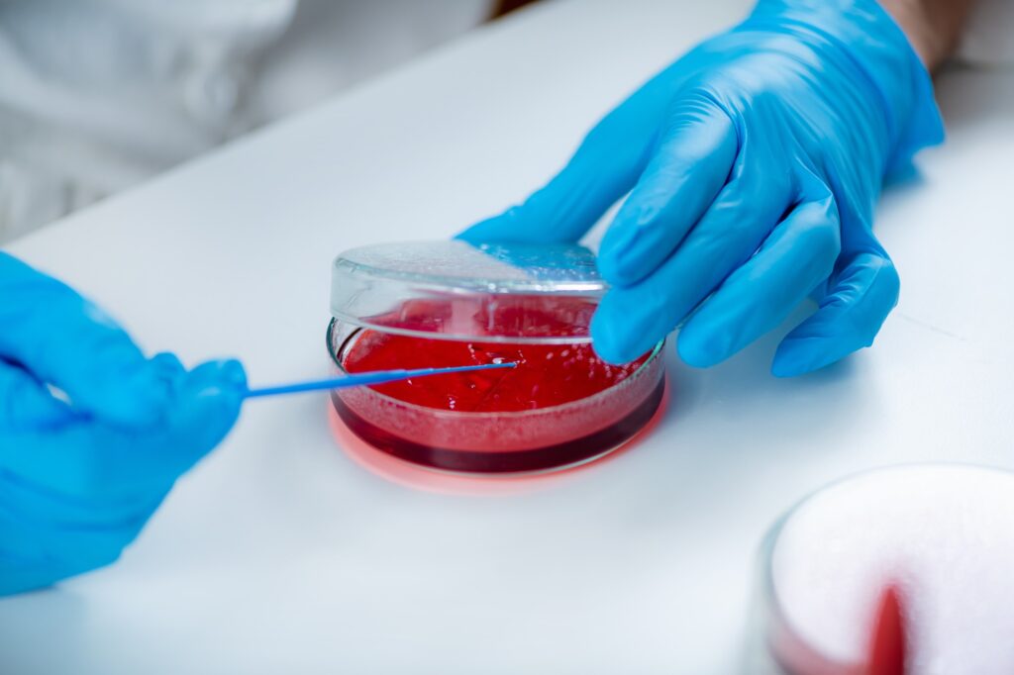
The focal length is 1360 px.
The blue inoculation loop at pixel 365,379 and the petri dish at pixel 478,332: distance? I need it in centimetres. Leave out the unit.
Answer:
3.4
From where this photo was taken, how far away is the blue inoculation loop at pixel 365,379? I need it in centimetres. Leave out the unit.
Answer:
35.7
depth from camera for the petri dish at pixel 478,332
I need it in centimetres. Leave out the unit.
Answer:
36.9
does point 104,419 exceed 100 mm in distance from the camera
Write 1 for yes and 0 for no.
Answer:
1
